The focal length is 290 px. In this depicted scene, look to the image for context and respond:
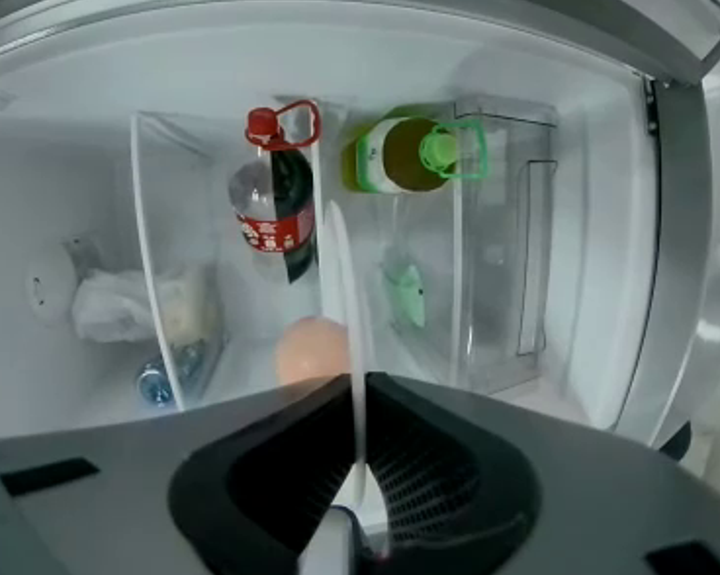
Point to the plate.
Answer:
[351, 329]

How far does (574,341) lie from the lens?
35.6 cm

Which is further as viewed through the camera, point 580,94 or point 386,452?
point 580,94

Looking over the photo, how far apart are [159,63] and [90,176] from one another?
0.388m

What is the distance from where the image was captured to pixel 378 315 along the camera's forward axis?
26.20 inches

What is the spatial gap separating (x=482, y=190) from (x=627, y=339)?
0.829ft

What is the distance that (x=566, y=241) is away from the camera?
34.6 cm

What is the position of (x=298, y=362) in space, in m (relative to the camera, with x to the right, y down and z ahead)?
(-0.029, 0.036, 0.141)

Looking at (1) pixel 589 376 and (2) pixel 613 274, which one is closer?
(2) pixel 613 274

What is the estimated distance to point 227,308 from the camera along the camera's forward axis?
1.959 feet

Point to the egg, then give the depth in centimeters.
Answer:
(310, 351), 14.1 centimeters

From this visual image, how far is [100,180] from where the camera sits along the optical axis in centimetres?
41.3

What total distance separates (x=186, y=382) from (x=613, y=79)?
646mm

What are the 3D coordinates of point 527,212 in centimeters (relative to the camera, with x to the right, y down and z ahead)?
(21.7, -9.2, 34.4)

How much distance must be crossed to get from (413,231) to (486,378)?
25.1 centimetres

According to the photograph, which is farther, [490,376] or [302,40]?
[490,376]

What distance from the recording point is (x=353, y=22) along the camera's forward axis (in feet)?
0.477

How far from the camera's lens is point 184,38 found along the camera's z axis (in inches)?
5.33

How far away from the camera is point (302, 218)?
1.141 feet
